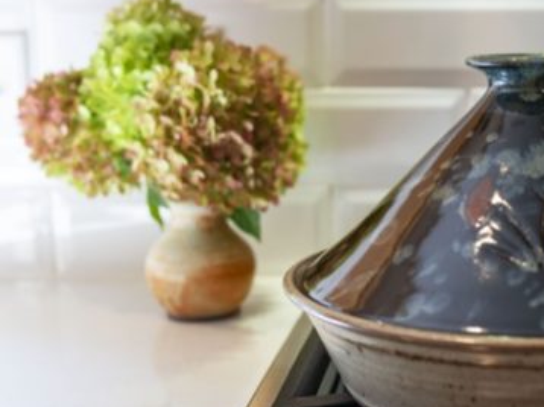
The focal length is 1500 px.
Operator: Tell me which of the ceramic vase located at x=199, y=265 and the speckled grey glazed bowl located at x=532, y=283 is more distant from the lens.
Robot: The ceramic vase.
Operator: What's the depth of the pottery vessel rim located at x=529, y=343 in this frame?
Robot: 88.0 cm.
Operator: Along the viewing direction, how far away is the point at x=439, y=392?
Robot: 91.3 cm.
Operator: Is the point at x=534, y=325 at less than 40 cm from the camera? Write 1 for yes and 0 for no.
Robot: 0
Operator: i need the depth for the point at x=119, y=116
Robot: 128.7 cm.
